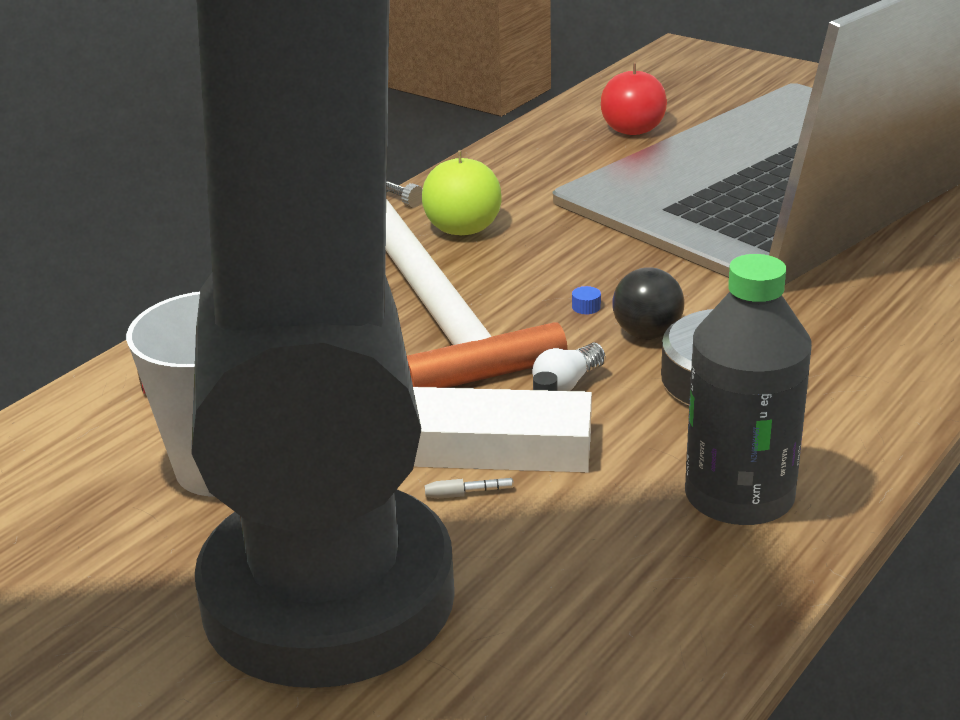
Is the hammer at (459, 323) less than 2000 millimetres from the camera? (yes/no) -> yes
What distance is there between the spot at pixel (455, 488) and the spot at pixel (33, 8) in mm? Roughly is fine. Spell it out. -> three thousand three hundred sixty-seven millimetres
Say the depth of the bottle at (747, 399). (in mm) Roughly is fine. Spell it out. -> seven hundred sixty-four millimetres
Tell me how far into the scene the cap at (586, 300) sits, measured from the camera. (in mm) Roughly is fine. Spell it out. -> one thousand thirteen millimetres
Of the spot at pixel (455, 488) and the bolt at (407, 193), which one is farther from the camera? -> the bolt at (407, 193)
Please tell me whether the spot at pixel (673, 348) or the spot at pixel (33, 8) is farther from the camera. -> the spot at pixel (33, 8)
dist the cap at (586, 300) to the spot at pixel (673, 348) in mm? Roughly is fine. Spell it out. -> one hundred twenty millimetres
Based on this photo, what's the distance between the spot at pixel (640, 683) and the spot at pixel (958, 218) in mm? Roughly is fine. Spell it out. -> five hundred eighty-eight millimetres
